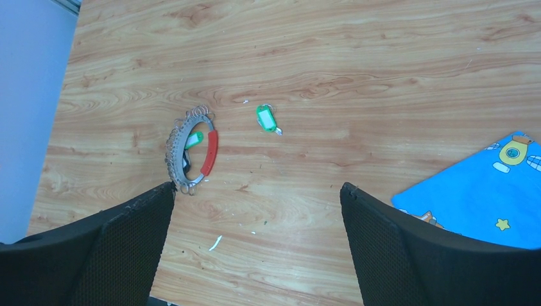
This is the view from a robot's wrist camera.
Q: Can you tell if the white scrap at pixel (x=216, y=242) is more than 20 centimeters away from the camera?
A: Yep.
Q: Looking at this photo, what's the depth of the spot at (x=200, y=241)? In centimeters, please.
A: 46.1 centimeters.
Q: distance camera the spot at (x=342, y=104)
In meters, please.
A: 0.408 meters.
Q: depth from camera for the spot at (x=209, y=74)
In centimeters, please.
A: 52.4 centimeters.
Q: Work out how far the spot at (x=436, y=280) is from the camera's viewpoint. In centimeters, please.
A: 6.5 centimeters.
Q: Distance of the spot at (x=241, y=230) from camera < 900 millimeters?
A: Yep.
